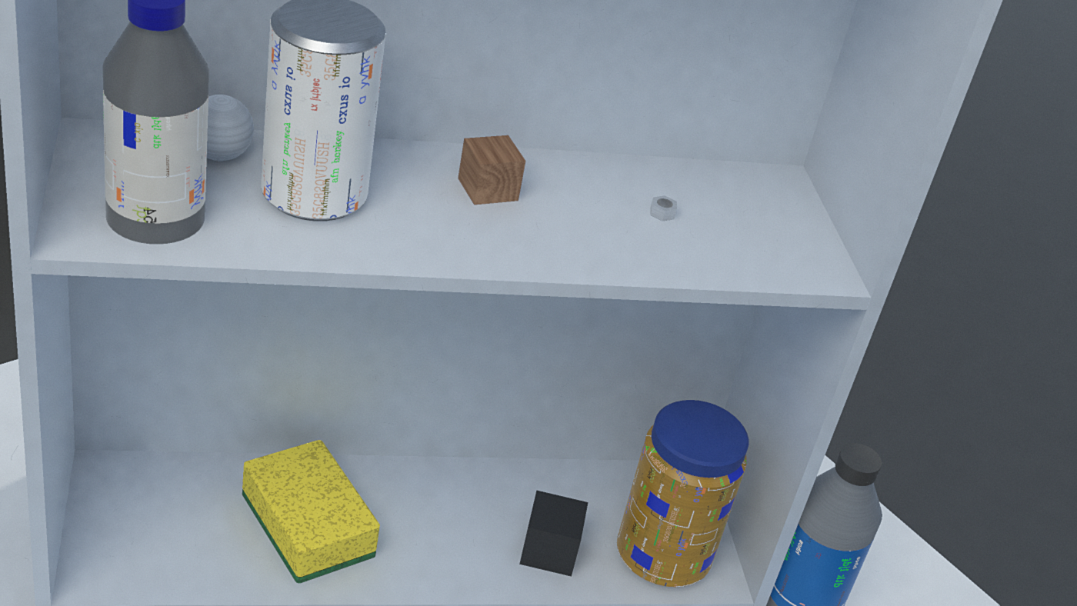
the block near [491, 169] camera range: 91.5 centimeters
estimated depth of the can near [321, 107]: 83.2 centimeters
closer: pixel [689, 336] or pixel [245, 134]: Pixel [245, 134]
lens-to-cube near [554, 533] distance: 106.4 centimeters
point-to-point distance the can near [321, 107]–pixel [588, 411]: 41.6 centimeters
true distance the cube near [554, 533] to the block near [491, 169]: 29.7 centimeters
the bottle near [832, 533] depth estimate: 102.9 centimeters
